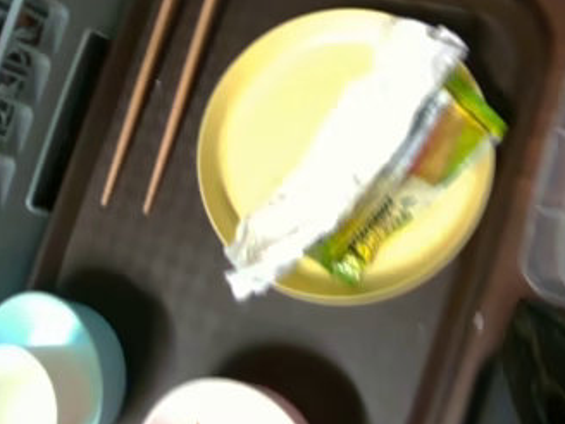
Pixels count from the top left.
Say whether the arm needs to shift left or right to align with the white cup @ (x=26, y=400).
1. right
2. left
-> 2. left
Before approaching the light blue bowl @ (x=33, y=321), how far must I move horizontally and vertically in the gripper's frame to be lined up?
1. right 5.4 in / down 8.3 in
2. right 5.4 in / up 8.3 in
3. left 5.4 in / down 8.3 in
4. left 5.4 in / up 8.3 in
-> 3. left 5.4 in / down 8.3 in
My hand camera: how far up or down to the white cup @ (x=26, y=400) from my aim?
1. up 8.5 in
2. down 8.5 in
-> 2. down 8.5 in
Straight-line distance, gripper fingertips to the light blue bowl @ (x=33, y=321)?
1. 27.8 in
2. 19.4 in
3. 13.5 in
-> 3. 13.5 in
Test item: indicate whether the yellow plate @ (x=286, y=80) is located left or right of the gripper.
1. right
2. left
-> 1. right
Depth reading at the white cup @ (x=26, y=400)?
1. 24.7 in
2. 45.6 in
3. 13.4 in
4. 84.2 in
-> 3. 13.4 in
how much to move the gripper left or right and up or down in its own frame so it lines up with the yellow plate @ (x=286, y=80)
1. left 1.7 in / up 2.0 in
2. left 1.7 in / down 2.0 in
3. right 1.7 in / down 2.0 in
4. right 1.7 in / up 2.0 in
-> 3. right 1.7 in / down 2.0 in
